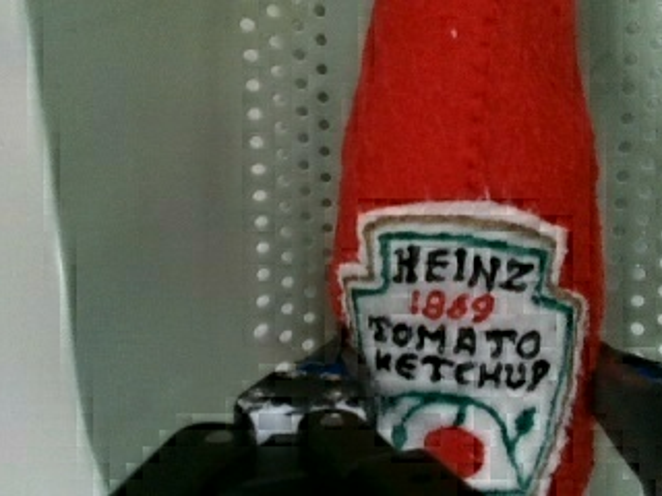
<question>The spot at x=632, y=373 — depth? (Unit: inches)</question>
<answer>5.5 in</answer>
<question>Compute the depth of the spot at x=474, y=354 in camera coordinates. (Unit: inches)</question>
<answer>5.3 in</answer>
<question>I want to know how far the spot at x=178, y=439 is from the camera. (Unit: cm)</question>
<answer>10.5 cm</answer>
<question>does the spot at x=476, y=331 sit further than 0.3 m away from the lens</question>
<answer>No</answer>
